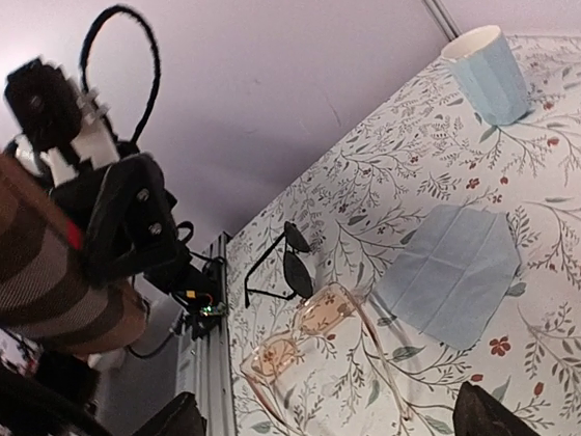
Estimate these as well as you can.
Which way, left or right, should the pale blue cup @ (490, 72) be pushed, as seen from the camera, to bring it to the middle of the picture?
left

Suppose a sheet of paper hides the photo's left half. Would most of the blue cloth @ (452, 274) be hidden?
no

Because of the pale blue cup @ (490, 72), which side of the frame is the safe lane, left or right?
left

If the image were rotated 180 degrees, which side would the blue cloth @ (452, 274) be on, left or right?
left

